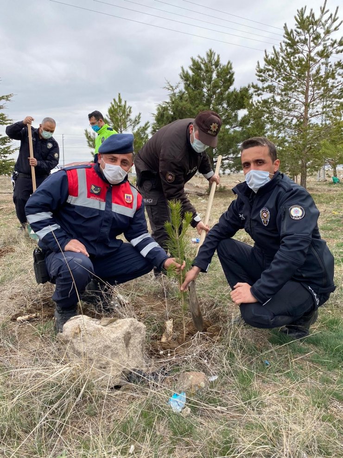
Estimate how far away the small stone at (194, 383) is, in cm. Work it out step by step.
Opposite edges: (178, 382), (208, 382)
Physical size: about 18.3 cm
Apparent size = 208 - 178 = 30 px
Focal length: about 350 px
Depth = focal length * physical size / apparent size = 350 * 18.3 / 30 = 213.5 cm
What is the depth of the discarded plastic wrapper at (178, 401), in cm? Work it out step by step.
Opposite edges: (177, 393), (177, 412)
Physical size: about 11.0 cm
Apparent size = 412 - 393 = 19 px
Depth = focal length * physical size / apparent size = 350 * 11.0 / 19 = 202.6 cm
